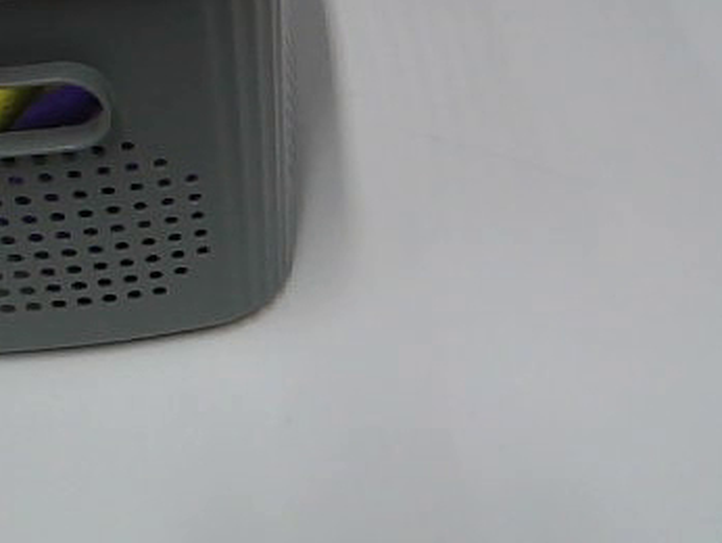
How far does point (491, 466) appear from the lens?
1.290ft

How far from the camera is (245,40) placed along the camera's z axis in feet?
1.051

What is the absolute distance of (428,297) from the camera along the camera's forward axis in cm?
44.8

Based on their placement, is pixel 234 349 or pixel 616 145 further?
pixel 616 145

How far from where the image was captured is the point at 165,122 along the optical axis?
0.335 meters

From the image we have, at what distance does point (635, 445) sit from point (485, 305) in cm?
8.7

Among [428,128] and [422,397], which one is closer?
[422,397]

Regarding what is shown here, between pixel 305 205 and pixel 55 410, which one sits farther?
pixel 305 205

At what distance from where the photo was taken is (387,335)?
434mm

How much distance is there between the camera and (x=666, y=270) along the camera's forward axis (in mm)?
457

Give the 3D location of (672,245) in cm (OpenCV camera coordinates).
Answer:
(13.9, -1.1, 46.7)

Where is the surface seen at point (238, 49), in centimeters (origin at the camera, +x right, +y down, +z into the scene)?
(-3.8, -6.9, 32.0)

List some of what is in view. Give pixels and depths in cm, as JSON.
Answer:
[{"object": "grey perforated basket", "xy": [21, 220], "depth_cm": 36.1}]

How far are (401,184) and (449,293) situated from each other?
0.070m

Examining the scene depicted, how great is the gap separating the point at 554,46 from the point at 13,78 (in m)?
0.333

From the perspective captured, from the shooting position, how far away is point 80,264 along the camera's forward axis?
383 mm

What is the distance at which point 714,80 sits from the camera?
54.2cm

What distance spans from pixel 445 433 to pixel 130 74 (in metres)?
0.183
